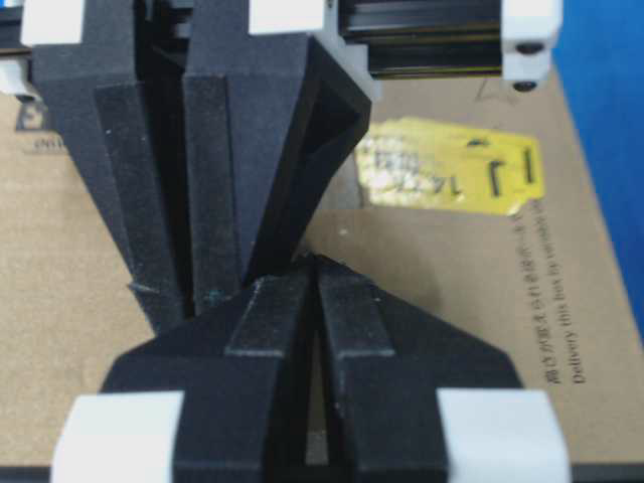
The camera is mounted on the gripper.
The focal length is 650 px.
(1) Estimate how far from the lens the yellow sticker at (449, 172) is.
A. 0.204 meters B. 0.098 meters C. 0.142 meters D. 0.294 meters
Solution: A
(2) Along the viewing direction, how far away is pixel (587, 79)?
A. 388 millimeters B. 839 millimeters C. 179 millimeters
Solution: A
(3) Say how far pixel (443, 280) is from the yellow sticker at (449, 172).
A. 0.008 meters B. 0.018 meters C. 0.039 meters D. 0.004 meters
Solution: C
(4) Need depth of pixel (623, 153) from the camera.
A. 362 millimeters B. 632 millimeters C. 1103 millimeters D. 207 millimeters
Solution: A
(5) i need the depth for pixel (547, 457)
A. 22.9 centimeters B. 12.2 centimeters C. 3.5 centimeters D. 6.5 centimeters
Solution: D
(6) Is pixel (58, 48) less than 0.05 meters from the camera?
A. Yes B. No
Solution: B
